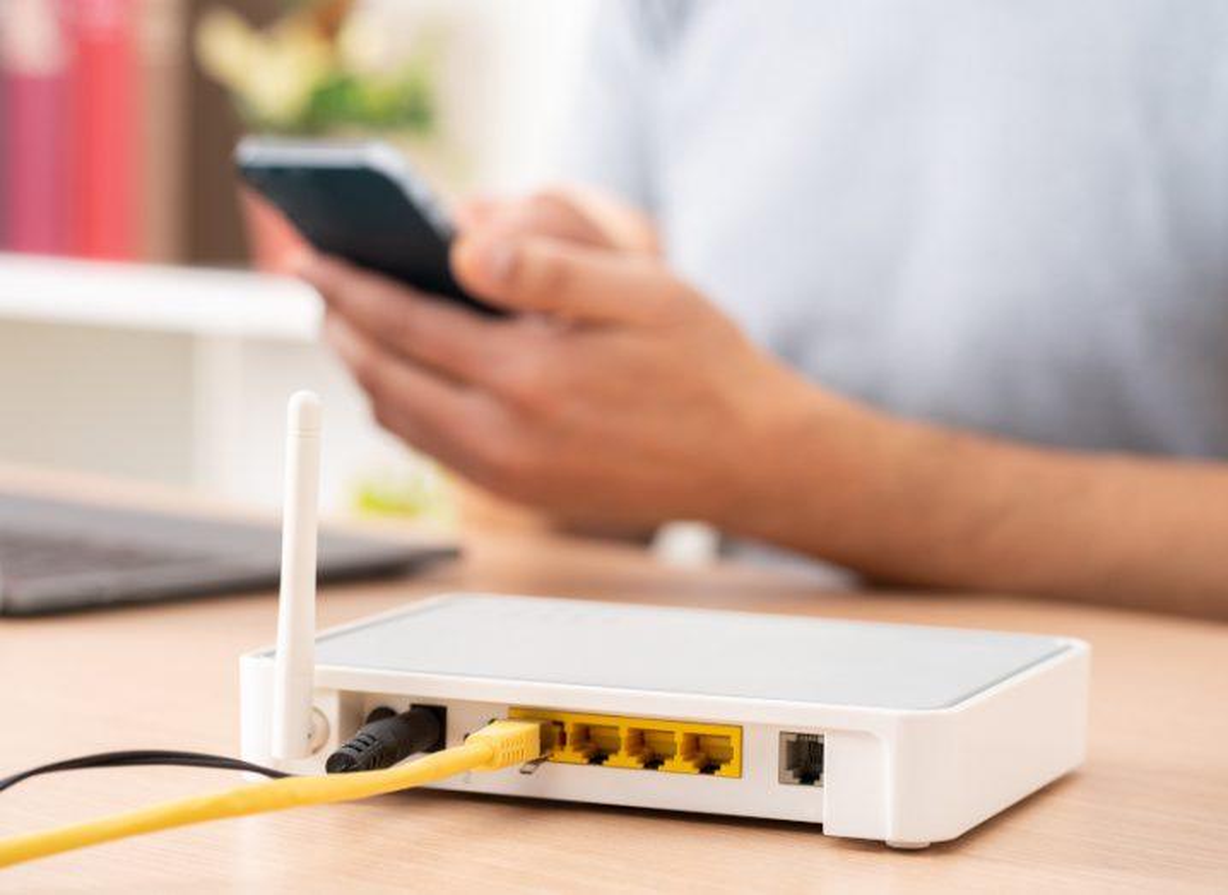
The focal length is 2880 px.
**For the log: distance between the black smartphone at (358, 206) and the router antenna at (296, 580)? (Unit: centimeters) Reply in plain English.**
The estimated distance from the router antenna at (296, 580) to the black smartphone at (358, 206) is 30.1 cm.

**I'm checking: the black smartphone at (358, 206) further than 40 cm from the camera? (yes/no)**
Yes

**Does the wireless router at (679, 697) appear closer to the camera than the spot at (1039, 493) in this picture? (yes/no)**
Yes

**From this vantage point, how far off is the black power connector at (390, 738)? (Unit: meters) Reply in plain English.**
The range from the camera to the black power connector at (390, 738) is 0.614 m.

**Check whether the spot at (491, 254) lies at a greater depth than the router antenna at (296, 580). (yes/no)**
Yes

